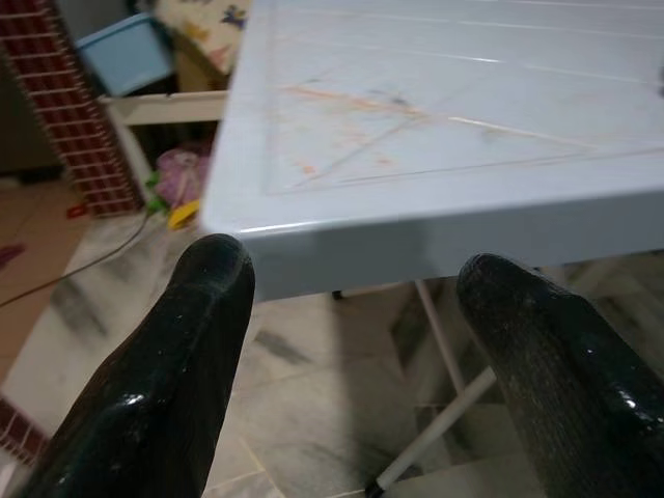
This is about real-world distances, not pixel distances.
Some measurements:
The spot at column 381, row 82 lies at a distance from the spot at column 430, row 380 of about 30.0 inches.
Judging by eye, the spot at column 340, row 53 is 14.0 inches from the camera.
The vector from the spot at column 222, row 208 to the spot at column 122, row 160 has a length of 55.6 inches.
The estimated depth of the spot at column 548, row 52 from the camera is 13.4 inches.
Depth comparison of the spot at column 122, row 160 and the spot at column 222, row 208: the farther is the spot at column 122, row 160.
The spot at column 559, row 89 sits 11.0 inches from the camera.
